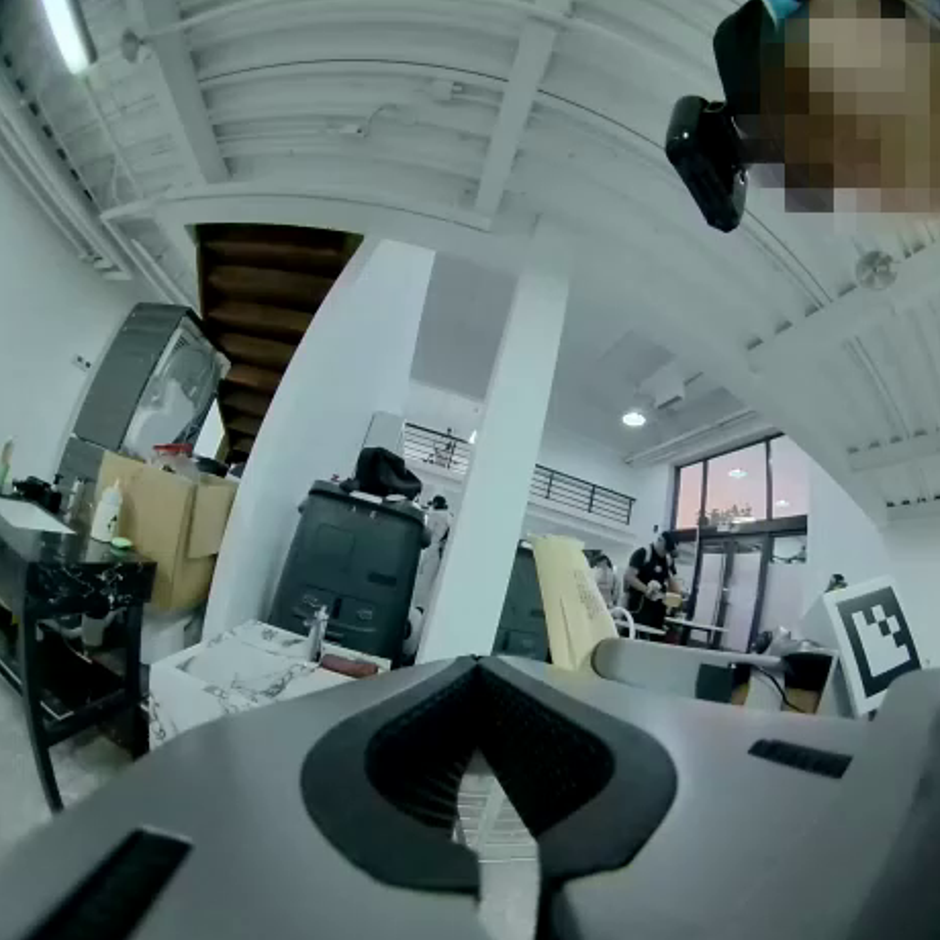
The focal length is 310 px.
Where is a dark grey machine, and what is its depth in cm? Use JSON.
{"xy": [354, 554], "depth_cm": 120.4}
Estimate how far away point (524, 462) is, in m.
1.049
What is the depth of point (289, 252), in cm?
145.2
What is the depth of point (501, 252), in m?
1.308
